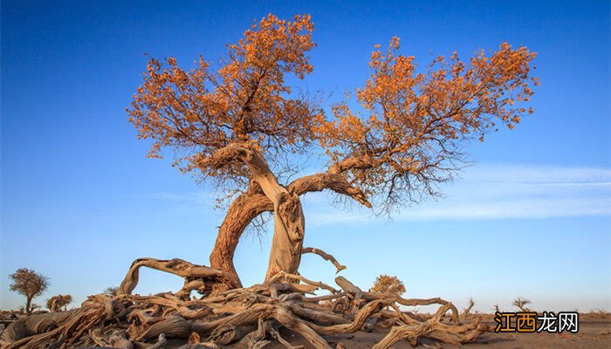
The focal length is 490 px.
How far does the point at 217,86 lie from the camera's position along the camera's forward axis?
16031 mm

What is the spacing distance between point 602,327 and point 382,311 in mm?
5898

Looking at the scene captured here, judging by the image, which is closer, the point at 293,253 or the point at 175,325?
the point at 175,325

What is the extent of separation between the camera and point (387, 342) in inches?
269

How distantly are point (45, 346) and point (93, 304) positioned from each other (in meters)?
1.07

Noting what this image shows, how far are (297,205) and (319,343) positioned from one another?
23.0ft

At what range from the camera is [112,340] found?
715cm

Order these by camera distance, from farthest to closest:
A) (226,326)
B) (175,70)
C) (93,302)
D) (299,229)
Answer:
(175,70)
(299,229)
(93,302)
(226,326)

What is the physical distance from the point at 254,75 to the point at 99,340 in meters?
10.3

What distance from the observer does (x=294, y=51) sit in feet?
52.4

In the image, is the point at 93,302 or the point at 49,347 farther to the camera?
the point at 93,302

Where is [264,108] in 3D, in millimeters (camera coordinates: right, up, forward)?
(-1354, 2198, 16266)

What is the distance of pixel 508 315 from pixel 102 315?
7.58 metres

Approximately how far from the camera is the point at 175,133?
16.4 meters

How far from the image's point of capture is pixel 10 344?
805 cm

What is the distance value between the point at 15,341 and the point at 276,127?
34.2 ft

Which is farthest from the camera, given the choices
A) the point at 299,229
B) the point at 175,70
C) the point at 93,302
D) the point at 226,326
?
the point at 175,70

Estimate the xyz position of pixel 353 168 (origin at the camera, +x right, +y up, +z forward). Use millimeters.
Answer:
(1582, 189, 16219)

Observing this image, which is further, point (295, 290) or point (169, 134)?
point (169, 134)

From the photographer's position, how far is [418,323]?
757cm

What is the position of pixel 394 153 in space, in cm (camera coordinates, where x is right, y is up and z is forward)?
(289, 69, 1577)

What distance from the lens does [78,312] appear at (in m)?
8.62

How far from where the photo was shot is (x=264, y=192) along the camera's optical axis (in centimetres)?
1435
